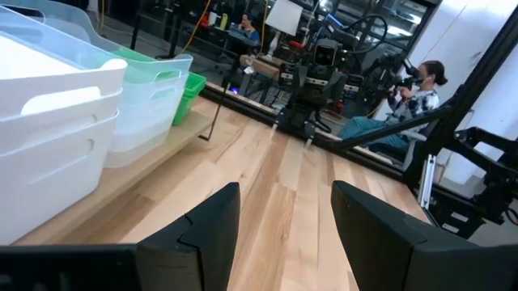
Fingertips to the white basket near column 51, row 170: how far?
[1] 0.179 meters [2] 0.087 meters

1

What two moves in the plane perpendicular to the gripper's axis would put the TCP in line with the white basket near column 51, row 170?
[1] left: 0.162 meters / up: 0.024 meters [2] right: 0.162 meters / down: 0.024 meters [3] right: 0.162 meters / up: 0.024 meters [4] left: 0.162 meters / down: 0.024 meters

4

